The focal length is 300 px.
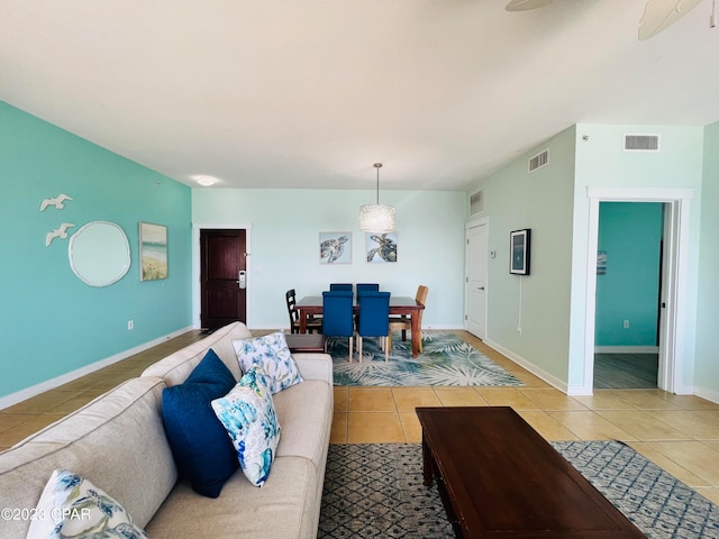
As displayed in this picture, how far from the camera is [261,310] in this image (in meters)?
5.50

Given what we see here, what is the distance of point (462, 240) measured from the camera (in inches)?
221

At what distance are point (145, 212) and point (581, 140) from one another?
5295 mm

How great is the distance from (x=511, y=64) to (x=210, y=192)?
5.02m

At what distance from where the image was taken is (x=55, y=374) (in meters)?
2.97

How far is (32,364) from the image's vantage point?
9.05 feet

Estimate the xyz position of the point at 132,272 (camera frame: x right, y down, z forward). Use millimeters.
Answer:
(-2996, 37, 3947)

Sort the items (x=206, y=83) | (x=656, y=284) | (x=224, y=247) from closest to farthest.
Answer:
(x=206, y=83) < (x=656, y=284) < (x=224, y=247)

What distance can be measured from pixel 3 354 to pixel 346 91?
3594mm

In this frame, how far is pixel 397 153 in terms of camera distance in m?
3.60

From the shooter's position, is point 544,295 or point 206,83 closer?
point 206,83

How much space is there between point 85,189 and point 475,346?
5305 millimetres

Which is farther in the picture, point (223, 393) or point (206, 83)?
point (206, 83)

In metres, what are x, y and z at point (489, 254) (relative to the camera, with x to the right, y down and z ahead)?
(1.98, -0.23, 4.58)

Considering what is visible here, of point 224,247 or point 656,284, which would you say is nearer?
point 656,284

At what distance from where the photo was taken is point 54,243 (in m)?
2.95

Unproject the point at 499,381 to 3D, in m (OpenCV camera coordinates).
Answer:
(1.49, 1.19, 3.20)

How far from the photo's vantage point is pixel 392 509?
5.08 feet

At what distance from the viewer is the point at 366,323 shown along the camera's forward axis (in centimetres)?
379

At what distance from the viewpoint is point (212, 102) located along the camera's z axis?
247 centimetres

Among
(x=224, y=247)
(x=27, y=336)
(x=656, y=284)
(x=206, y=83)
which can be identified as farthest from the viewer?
(x=224, y=247)

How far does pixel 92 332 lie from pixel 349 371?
2947 millimetres

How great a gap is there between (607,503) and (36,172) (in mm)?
4591
